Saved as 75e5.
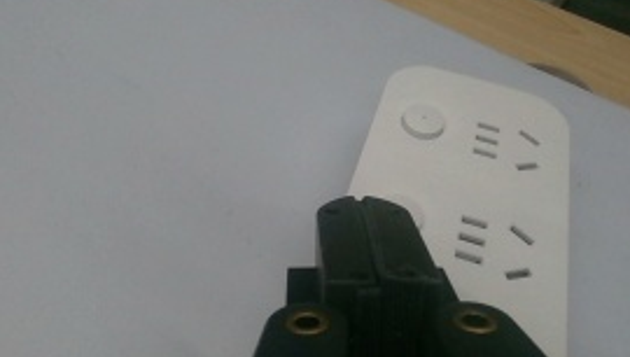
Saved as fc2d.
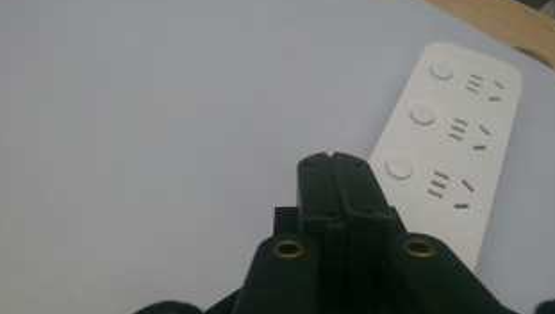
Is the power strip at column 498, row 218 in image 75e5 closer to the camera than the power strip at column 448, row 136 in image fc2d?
Yes.
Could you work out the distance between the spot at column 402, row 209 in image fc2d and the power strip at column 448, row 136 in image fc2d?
Around 0.058 metres.
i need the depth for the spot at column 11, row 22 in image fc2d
Around 0.315 metres.
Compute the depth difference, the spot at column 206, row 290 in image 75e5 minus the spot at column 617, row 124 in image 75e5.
Around -0.070 metres.
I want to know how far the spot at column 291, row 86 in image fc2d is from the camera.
Around 0.277 metres.
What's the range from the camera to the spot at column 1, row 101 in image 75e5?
Around 0.201 metres.
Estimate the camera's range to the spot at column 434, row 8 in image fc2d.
Around 0.328 metres.
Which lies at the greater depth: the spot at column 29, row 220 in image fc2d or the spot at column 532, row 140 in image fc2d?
The spot at column 532, row 140 in image fc2d.
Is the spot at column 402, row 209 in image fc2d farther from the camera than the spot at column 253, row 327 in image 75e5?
Yes.
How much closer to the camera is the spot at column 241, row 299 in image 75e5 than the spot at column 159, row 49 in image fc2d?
0.140 metres.
